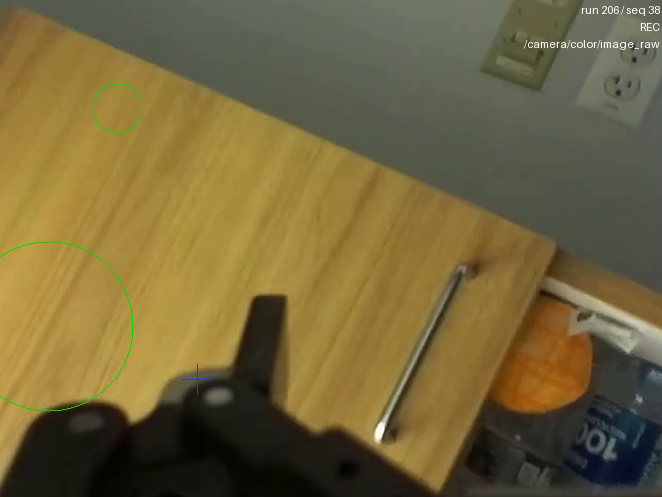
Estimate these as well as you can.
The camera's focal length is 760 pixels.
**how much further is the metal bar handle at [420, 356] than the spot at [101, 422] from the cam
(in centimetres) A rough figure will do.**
31

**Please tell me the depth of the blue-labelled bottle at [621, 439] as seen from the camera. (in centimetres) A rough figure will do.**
54

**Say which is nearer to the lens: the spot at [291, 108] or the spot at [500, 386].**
spot at [500, 386]

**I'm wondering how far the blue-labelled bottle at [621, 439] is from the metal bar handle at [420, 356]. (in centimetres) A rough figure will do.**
21

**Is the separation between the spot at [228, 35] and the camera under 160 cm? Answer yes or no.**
Yes.

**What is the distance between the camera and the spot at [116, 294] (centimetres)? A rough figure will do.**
50

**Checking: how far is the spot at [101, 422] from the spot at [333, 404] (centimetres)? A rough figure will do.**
34

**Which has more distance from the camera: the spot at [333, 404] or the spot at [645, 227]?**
spot at [645, 227]

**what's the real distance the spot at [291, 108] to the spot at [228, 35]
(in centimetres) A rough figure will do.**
14

